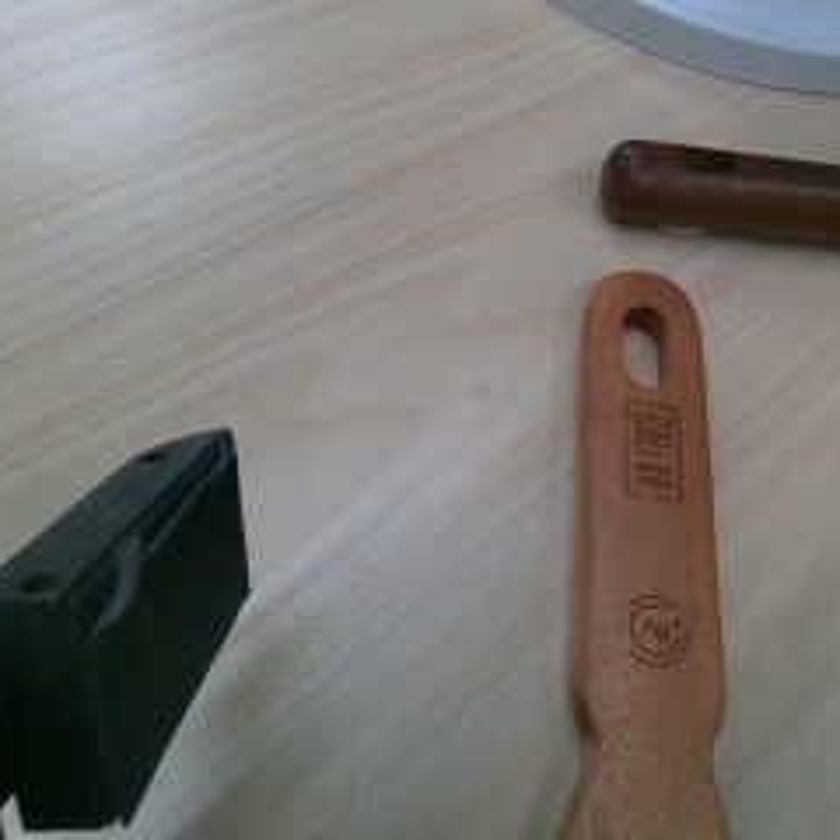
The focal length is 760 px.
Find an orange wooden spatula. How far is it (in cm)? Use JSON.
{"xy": [645, 579], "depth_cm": 13.2}
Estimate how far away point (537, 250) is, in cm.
17.4
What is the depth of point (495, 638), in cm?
13.1
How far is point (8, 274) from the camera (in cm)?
15.1
